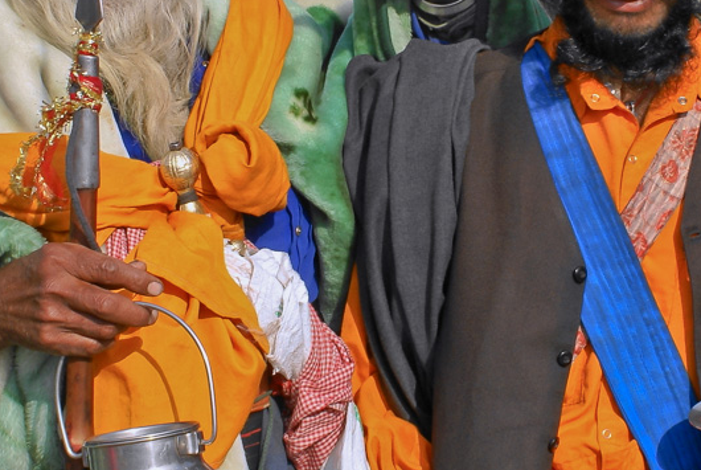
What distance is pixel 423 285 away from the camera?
2.15m

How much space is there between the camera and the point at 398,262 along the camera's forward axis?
7.04 feet

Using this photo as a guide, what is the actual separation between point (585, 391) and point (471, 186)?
0.35 meters

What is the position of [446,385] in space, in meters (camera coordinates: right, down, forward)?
(0.14, 0.22, 2.11)

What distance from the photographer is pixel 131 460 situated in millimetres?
1747

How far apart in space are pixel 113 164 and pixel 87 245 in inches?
9.0

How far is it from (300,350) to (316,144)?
32 centimetres

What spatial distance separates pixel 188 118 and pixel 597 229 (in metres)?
0.64

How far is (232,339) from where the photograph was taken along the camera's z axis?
200cm

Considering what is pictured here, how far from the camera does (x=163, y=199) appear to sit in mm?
2081

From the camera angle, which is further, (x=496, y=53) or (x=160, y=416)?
(x=496, y=53)

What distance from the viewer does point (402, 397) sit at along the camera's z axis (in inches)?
87.0

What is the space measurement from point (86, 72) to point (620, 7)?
0.82 m

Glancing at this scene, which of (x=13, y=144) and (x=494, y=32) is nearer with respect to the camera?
(x=13, y=144)

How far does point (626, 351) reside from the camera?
2108mm

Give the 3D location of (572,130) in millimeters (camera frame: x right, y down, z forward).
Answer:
(339, -160, 2192)

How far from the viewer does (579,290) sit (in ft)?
6.89

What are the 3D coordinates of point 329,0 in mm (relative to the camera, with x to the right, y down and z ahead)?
(-36, -415, 2547)

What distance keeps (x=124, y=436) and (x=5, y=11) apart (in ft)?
2.42

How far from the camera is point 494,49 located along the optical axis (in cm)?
234
